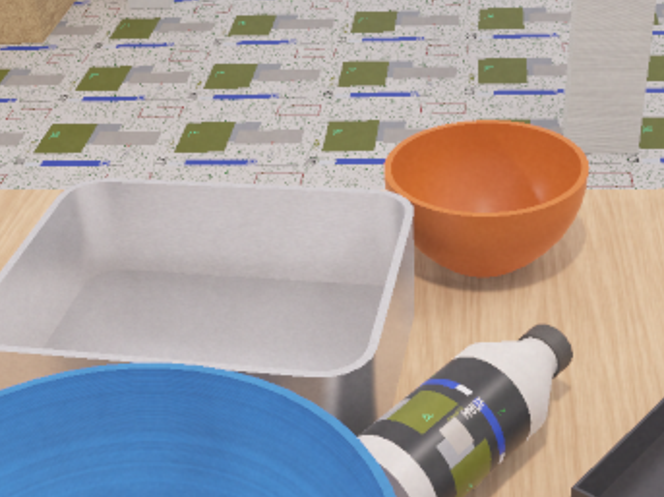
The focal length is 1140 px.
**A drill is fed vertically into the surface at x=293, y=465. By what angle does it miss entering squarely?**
58 deg

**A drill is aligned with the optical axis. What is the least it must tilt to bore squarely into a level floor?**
58 deg

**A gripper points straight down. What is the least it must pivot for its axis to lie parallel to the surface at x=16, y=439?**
26 deg

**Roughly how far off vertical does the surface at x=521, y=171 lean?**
23 deg

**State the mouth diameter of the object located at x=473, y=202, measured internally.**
0.123 m

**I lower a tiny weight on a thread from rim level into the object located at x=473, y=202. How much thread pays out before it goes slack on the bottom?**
0.061 m

